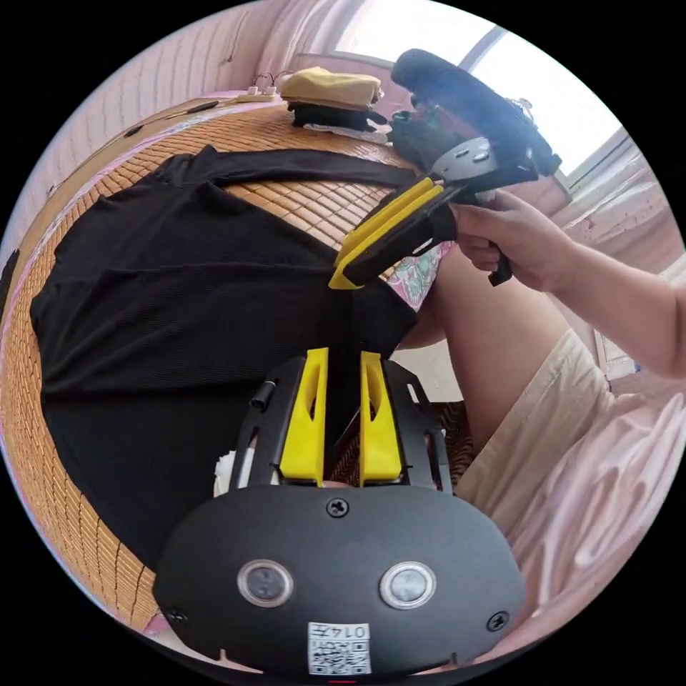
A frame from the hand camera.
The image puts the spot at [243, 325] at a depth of 185 millimetres.
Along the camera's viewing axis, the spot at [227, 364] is 172 millimetres out.
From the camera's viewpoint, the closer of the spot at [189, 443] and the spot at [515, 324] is the spot at [189, 443].
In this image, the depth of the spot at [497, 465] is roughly 177 millimetres.
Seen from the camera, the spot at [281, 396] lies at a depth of 86 millimetres.
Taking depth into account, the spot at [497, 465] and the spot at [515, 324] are 184 millimetres apart.
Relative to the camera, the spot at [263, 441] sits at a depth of 67 millimetres.
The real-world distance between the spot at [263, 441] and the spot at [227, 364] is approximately 134 millimetres.
